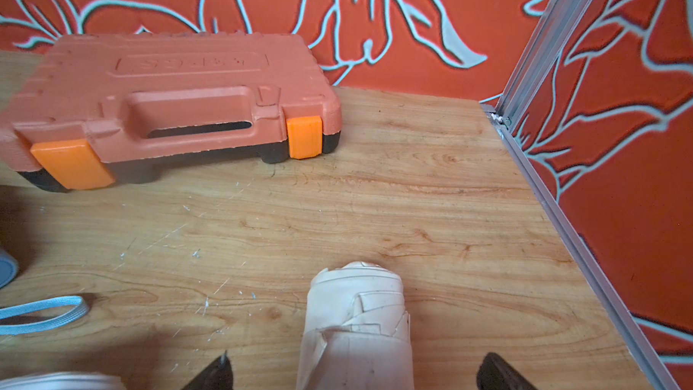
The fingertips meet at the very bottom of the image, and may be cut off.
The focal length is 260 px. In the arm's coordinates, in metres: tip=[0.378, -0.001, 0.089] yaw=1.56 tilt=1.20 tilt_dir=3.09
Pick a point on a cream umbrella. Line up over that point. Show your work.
Cream umbrella: pixel (353, 316)
Going straight down, the gripper lands at: (352, 386)
Error right in the image: about 0.000 m
Error up in the image: about 0.029 m
Image right, in the arm's axes = (cos(yaw), sin(yaw)) = (cos(1.56), sin(1.56)) = (0.011, 1.000)
Image up, in the arm's axes = (-sin(yaw), cos(yaw)) = (-1.000, 0.011)
Move = error right * image right + error up * image up = 0.000 * (0.011, 1.000) + 0.029 * (-1.000, 0.011) = (-0.029, 0.000) m
Goal = tip + move = (0.378, -0.001) + (-0.029, 0.000) = (0.349, -0.001) m
Length of the move = sqrt((-0.029)^2 + 0.000^2) = 0.029 m
Lined up before the move (within 0.02 m)? 0.029 >= 0.02, so no
